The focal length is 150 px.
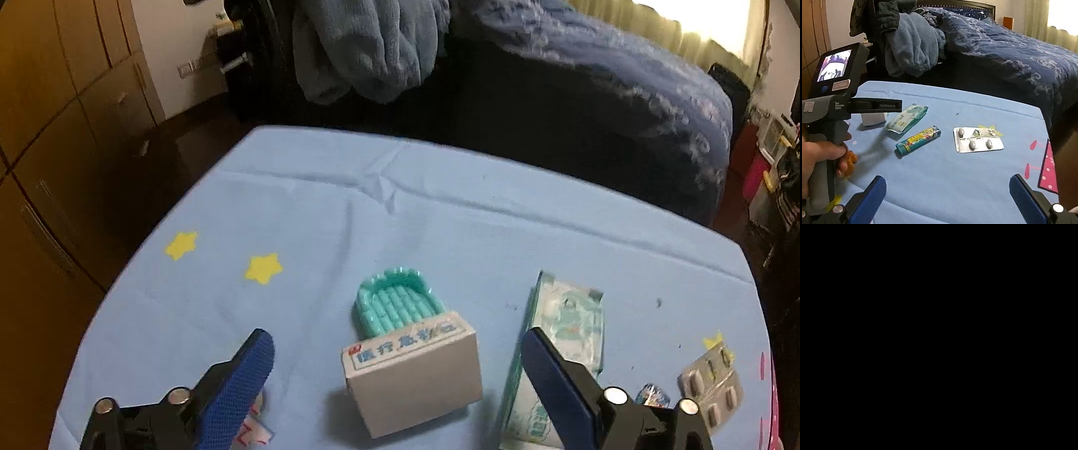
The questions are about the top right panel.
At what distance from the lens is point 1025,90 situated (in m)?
0.506

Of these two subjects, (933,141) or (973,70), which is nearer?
(933,141)

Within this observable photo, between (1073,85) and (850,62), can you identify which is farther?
(1073,85)

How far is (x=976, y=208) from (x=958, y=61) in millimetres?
767

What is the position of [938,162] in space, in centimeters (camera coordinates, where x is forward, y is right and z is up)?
(22.0, -0.3, -7.4)

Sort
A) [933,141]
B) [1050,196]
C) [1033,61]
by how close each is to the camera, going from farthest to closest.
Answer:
1. [1033,61]
2. [933,141]
3. [1050,196]

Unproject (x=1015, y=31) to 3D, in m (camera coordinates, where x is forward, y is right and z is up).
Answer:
(2.801, 1.644, 1.880)

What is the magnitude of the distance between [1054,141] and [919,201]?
3.765 ft

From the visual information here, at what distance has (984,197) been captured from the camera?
167mm

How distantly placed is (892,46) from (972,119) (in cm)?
58.9

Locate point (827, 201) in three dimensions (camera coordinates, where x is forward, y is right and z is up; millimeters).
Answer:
(123, -139, -100)

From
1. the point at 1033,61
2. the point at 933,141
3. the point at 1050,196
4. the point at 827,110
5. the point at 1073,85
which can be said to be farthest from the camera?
the point at 1073,85

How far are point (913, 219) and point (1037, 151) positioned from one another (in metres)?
0.226

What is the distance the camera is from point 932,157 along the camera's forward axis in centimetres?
22.9

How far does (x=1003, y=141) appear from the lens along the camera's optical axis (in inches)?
9.86

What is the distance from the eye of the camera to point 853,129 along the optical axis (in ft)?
0.965

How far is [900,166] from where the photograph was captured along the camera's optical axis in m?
0.215

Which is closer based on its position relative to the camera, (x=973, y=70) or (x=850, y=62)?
(x=850, y=62)

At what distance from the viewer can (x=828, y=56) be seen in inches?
6.92

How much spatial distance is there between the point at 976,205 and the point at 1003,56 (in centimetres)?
60.1

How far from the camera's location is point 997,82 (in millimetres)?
622

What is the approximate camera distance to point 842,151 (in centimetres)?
16.5

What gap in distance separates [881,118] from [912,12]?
78.3cm
